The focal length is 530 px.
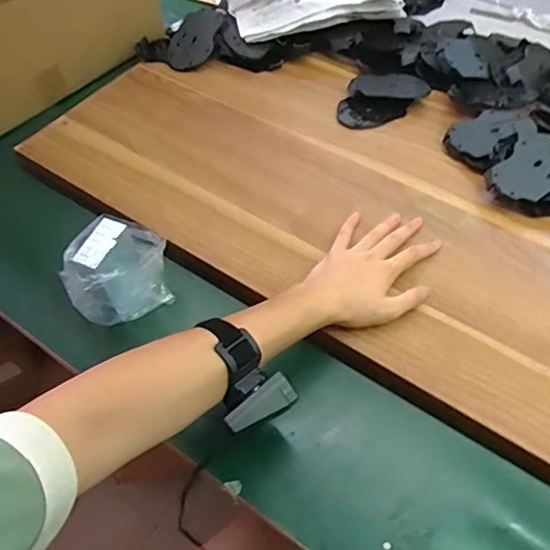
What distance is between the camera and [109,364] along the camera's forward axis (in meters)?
0.424

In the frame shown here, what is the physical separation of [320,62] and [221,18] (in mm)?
174

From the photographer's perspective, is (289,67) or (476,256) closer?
(476,256)

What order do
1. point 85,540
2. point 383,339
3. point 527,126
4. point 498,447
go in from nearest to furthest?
point 498,447 < point 383,339 < point 527,126 < point 85,540

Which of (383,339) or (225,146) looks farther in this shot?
(225,146)

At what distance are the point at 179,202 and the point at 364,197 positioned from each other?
232 millimetres

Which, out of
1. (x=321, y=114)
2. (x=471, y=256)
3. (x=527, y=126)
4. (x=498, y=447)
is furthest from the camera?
(x=321, y=114)

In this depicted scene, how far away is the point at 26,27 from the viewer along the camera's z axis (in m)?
0.771

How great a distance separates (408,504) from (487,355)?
0.554 feet

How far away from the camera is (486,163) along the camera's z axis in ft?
2.251

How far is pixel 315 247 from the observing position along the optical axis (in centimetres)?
63.5

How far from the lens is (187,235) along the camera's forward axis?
2.151 feet

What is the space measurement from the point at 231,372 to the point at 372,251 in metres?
0.239

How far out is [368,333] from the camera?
0.557 m

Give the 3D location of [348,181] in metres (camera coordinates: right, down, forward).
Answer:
(0.093, -0.119, 0.677)

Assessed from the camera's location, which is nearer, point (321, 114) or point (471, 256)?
point (471, 256)

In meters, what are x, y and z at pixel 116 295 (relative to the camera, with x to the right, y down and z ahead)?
(-0.170, 0.022, 0.570)

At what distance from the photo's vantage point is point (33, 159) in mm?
735

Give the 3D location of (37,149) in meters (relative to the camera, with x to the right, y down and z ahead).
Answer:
(-0.333, -0.176, 0.747)

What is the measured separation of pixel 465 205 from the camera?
678mm

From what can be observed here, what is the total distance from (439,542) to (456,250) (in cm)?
31.6

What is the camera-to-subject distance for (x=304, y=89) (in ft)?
2.673

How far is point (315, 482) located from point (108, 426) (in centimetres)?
21.8
